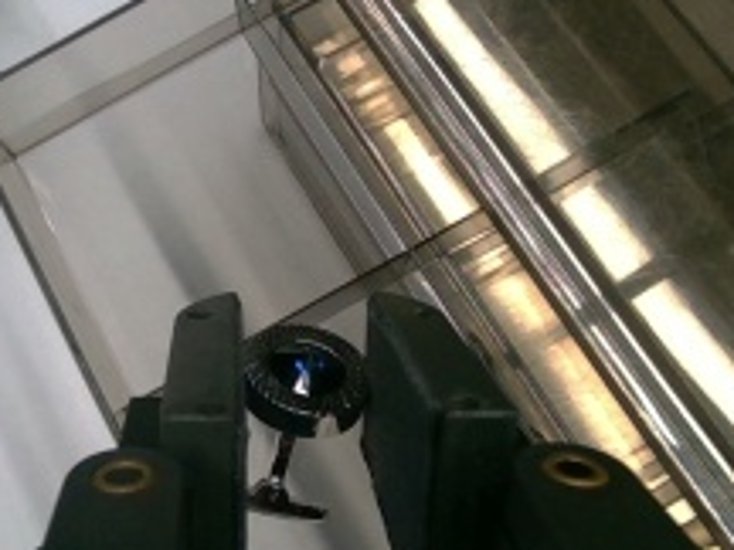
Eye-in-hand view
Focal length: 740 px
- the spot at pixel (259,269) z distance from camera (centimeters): 23.7
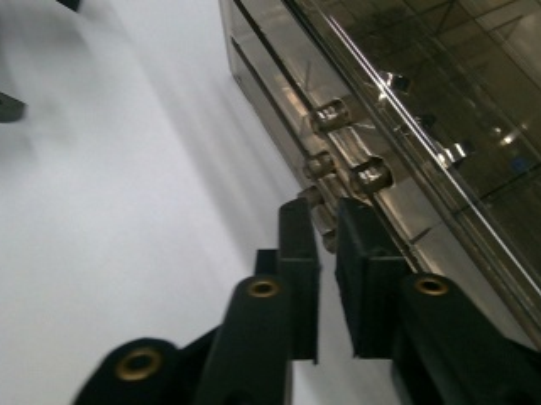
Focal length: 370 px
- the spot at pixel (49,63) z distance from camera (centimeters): 24.8
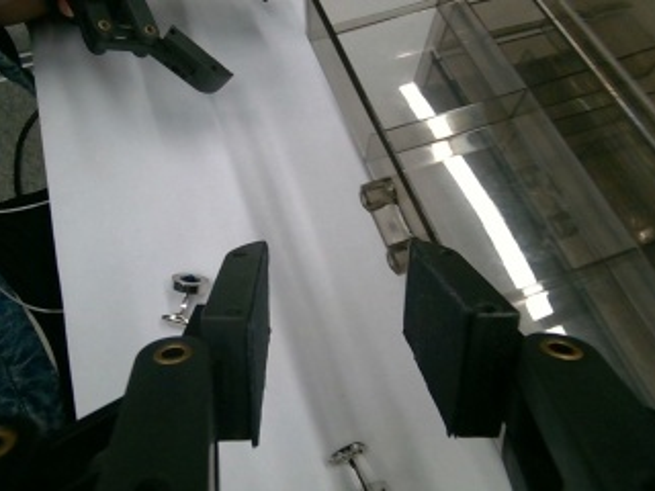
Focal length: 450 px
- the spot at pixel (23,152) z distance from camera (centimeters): 105.3
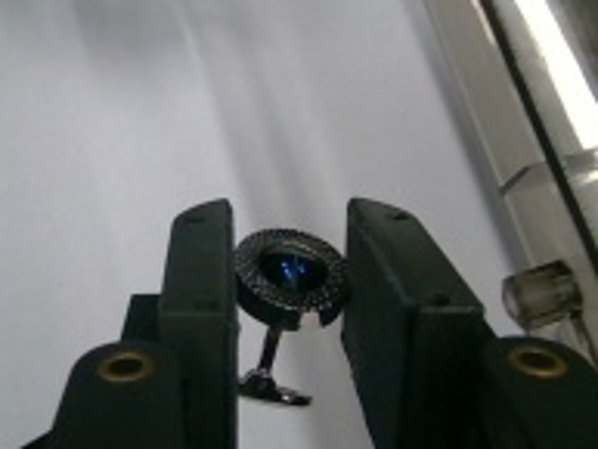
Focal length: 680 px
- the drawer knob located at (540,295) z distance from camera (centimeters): 12.6
